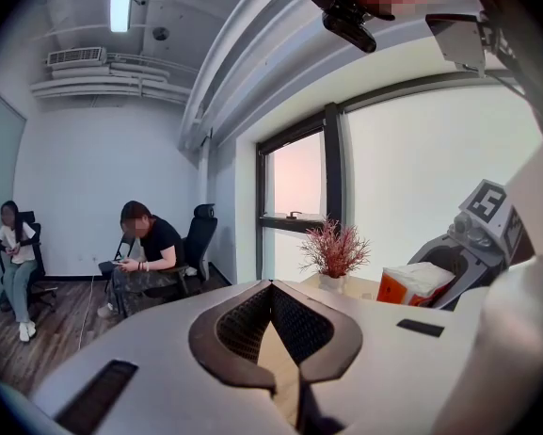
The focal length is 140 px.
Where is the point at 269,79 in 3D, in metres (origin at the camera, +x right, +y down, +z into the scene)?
(-0.010, -1.057, 0.820)

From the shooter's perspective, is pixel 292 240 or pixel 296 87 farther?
pixel 292 240

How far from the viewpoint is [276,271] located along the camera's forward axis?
1.565 meters

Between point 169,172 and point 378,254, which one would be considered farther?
point 169,172

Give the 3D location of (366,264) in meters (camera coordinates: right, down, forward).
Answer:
(0.643, 0.321, 0.845)

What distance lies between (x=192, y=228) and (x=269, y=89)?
155.8 centimetres

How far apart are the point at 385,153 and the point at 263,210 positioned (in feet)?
4.038

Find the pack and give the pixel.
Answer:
(419, 282)

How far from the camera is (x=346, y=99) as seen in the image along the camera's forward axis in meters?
0.744

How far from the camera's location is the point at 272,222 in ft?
4.739

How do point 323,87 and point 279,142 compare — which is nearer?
point 323,87

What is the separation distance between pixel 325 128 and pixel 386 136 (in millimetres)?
419

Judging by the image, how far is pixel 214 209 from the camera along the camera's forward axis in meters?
2.078

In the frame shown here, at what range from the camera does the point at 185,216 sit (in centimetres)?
207.2

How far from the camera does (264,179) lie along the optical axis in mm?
1545

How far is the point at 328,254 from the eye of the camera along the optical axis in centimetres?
43.9

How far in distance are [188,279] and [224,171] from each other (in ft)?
4.180

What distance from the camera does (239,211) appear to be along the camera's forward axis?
57.75 inches
